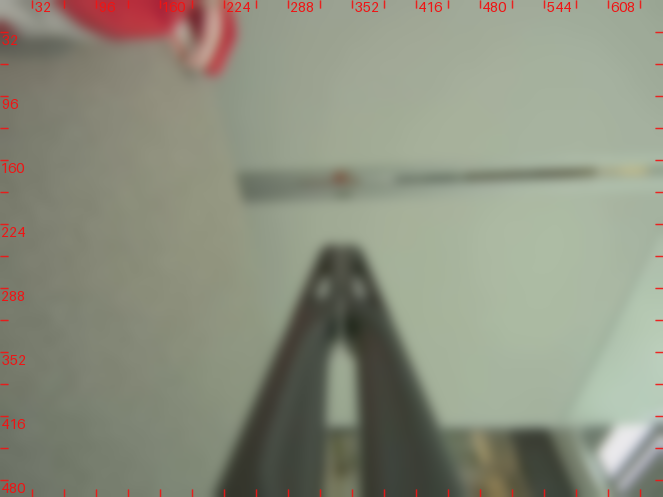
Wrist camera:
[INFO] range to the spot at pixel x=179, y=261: 0.265 m
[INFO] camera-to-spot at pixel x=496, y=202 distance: 0.746 m
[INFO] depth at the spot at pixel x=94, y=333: 0.182 m
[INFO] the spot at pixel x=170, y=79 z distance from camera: 0.258 m
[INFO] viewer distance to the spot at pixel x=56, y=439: 0.159 m
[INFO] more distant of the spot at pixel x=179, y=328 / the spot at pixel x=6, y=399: the spot at pixel x=179, y=328
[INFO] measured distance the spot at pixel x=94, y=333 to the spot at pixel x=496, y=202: 0.768 m
